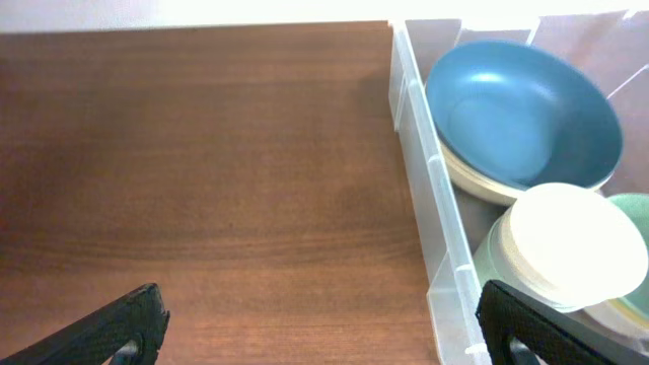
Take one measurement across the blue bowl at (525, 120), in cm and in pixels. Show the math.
Physical span ≈ 19.9 cm
Opposite edges: (431, 72), (617, 165)
Span in pixels = √((617 - 431)² + (165 - 72)²) = 208 px
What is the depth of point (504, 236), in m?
0.220
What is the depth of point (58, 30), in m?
0.555
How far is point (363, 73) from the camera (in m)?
0.488
